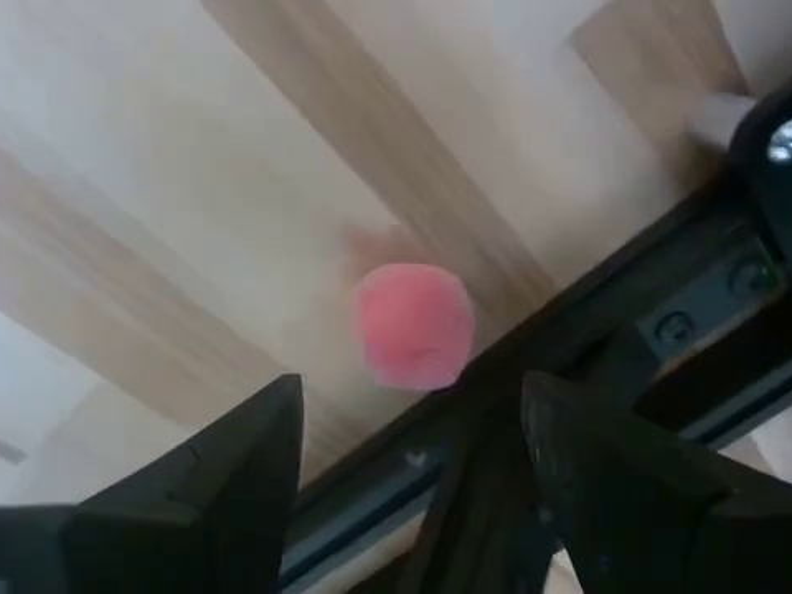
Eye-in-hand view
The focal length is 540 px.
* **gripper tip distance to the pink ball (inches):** 0.9
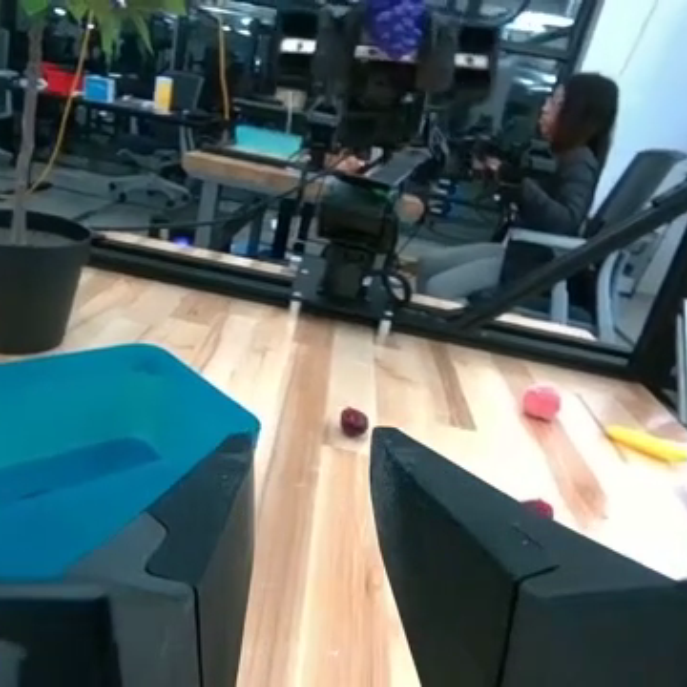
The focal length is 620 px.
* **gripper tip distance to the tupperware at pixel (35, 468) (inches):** 12.3
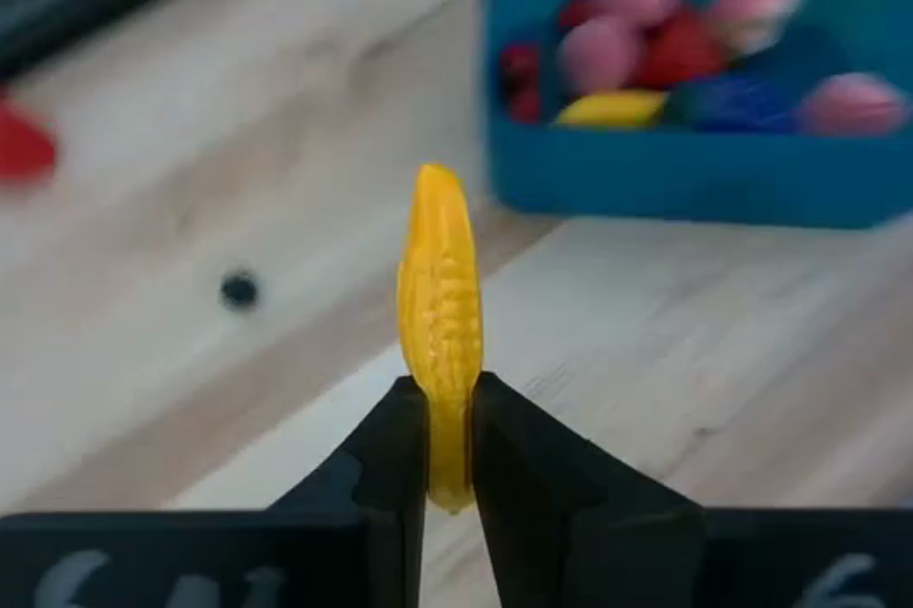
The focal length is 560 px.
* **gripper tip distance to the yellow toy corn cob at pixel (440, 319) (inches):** 0.7
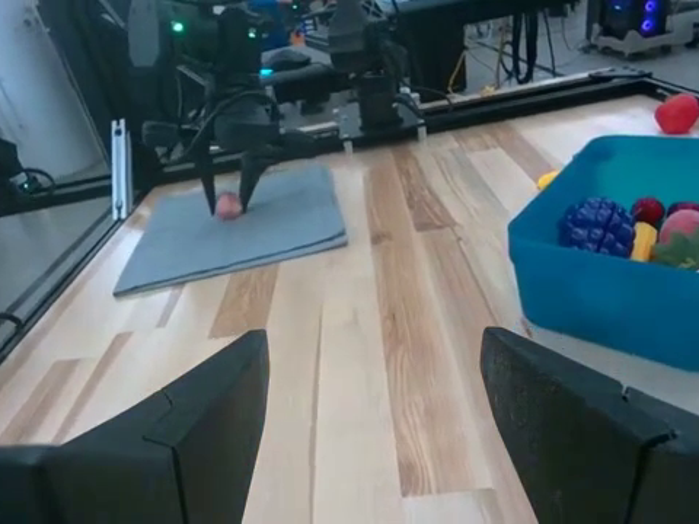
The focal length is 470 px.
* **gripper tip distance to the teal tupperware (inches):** 7.7
